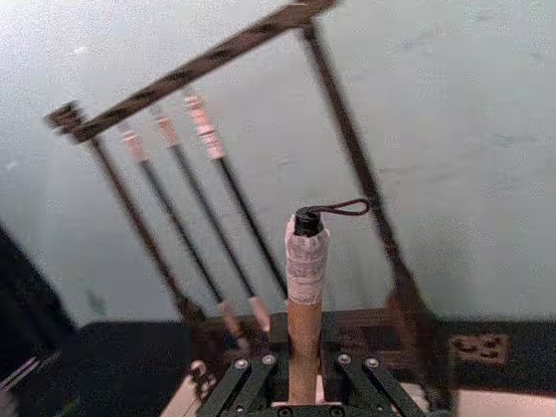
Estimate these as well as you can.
### Which is at less depth: pixel <38, 353> or pixel <250, 243>? Tell me briefly.
Pixel <250, 243> is closer to the camera.

### Which is at less depth: pixel <365, 274> or pixel <87, 332>? Tell me briefly.
Pixel <365, 274> is closer to the camera.

### Which is at less depth: pixel <534, 25> or pixel <36, 140>? Tell me briefly.
Pixel <534, 25> is closer to the camera.

### Please tell me the depth of pixel <149, 179> as seen from the camera. Tell me briefly.
Roughly 35.2 centimeters from the viewpoint.

### Pixel <36, 140> and pixel <87, 332>: distance? Tell me briefly.
About 43.3 centimeters, straight-line.

